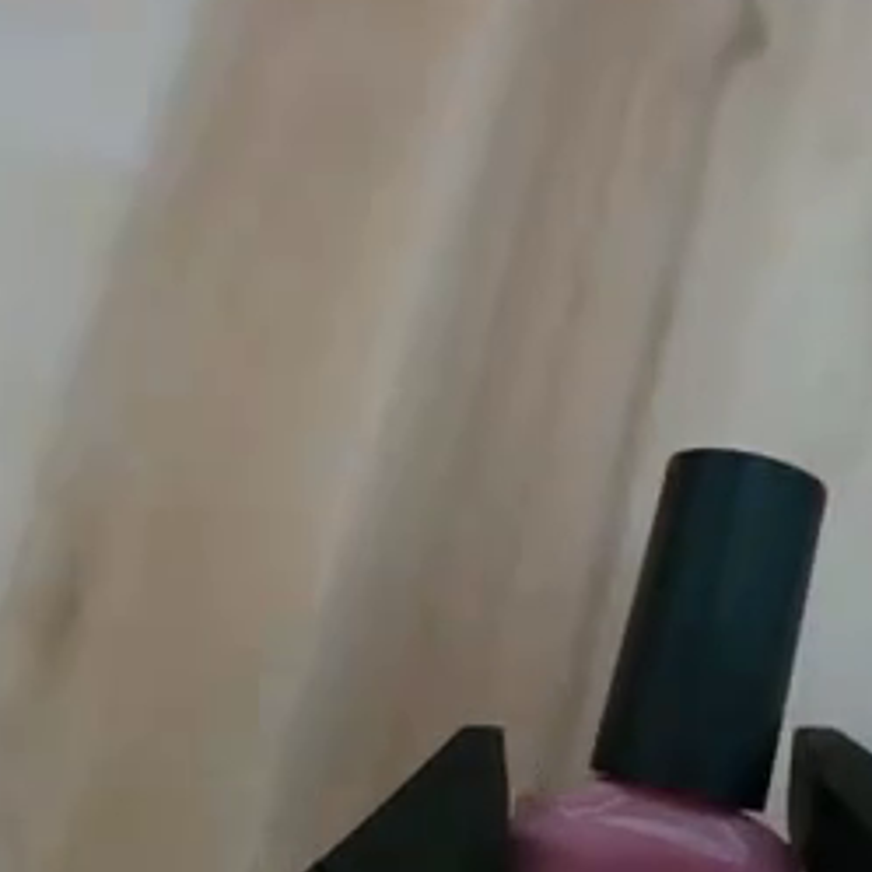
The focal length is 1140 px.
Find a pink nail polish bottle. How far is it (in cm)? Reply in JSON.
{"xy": [653, 870], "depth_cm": 9.0}
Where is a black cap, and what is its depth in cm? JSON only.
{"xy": [705, 653], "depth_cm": 9.5}
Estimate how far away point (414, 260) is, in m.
0.152
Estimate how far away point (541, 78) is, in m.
0.156
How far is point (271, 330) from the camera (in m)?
0.153
